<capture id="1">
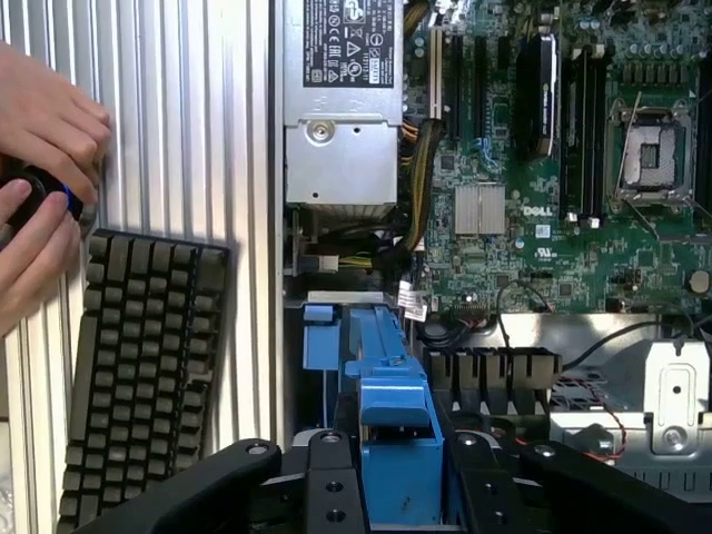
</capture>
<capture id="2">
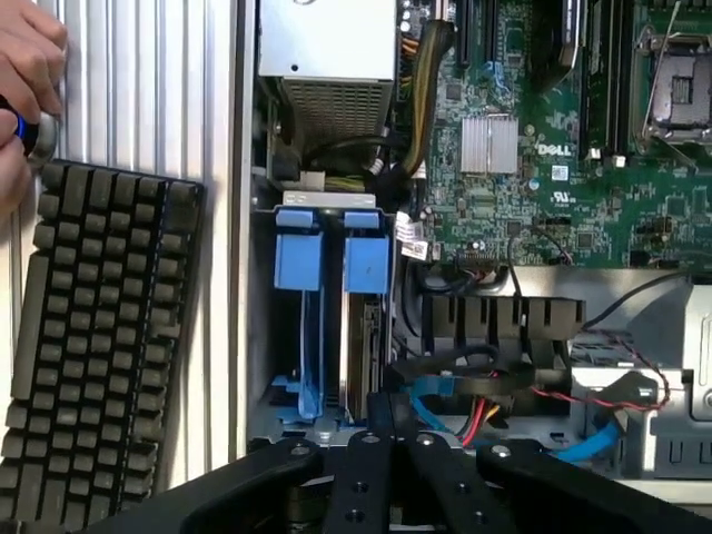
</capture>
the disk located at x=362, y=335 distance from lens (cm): 22
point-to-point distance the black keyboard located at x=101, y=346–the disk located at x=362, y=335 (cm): 23
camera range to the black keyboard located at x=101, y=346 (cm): 34
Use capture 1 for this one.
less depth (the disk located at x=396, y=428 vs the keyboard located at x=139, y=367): disk
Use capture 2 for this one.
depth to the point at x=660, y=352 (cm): 29
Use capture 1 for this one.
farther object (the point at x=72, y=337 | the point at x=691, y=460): point at x=72, y=337
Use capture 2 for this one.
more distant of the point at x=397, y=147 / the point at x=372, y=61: point at x=397, y=147
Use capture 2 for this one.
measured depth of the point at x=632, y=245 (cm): 35
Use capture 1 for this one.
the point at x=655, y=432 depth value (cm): 33
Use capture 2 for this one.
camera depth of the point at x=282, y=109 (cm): 24
